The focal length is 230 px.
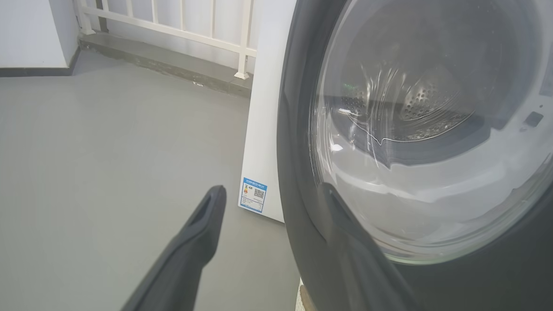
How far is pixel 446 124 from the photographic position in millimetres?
415

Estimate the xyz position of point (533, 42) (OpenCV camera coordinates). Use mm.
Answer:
(362, -159, 300)

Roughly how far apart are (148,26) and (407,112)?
1.389 m

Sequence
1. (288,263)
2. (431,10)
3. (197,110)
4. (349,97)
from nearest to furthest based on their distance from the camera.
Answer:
(431,10) → (349,97) → (288,263) → (197,110)

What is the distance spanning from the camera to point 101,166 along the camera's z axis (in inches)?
27.71

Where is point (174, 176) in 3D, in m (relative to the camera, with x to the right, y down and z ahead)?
(-0.318, 0.064, 0.731)

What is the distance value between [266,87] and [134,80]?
107.5 centimetres

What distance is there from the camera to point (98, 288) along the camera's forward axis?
0.458 meters

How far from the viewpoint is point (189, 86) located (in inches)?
48.88

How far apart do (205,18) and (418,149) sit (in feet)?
3.838

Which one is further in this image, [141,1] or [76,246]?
[141,1]

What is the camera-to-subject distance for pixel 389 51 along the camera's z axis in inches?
14.95

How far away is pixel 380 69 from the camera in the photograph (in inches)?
15.78

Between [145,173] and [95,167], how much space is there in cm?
14.8

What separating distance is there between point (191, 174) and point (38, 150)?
0.480 m

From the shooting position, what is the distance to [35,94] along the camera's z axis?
93.7 cm

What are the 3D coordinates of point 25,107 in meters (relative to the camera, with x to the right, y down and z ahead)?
(-0.974, -0.185, 0.854)

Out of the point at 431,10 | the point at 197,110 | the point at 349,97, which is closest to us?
the point at 431,10

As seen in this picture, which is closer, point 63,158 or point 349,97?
point 349,97

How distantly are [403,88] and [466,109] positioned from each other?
4.40 inches

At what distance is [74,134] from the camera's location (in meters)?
0.789

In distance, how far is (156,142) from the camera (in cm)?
84.0

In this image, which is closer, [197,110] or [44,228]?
[44,228]
